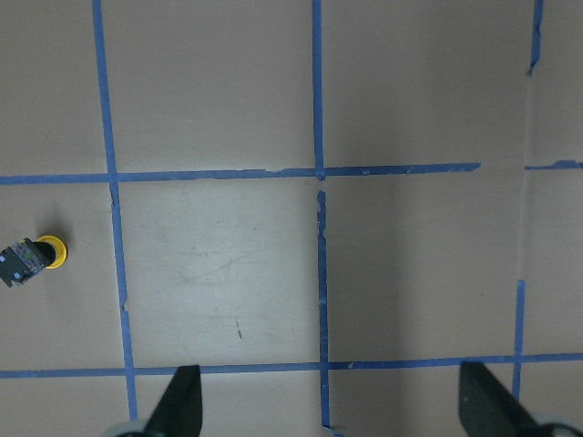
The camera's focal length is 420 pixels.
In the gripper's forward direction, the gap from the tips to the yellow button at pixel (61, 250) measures 33 cm.
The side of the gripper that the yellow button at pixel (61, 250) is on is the left.
